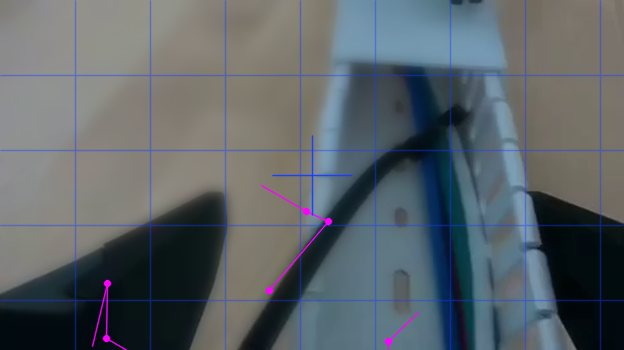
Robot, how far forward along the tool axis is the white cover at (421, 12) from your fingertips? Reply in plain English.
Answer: 4.1 centimeters or so.
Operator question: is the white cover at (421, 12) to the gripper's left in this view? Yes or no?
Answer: No
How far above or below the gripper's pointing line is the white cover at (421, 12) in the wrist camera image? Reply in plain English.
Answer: About 4.6 centimeters up.
